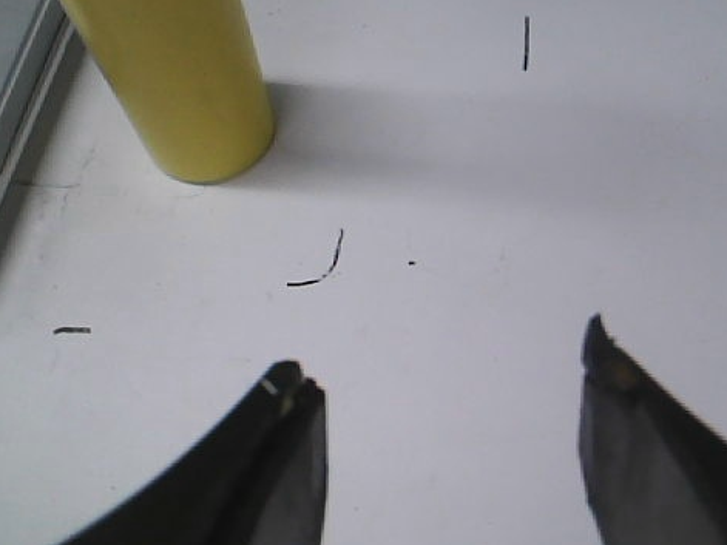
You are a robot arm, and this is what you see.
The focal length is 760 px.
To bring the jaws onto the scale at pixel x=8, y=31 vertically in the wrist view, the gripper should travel 2.0 cm up.
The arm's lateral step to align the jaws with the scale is 20.5 cm to the left.
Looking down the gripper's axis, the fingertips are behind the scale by 26.6 cm.
